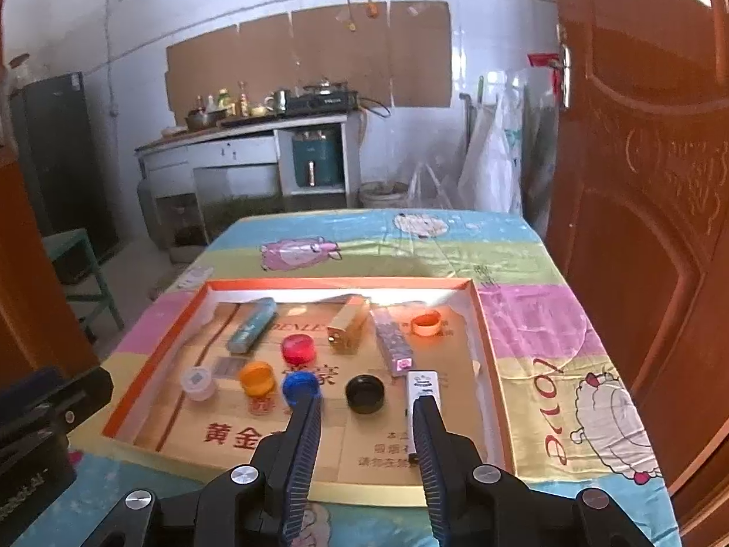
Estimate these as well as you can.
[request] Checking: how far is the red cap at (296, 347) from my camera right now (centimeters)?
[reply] 31.0 cm
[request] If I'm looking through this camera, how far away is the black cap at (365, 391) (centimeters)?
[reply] 27.0 cm
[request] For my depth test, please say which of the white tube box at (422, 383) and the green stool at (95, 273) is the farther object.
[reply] The green stool
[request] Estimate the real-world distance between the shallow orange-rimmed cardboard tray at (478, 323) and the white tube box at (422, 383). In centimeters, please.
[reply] 8.6 cm
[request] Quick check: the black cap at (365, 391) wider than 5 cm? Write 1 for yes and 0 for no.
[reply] 0
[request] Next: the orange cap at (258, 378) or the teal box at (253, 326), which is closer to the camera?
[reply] The orange cap
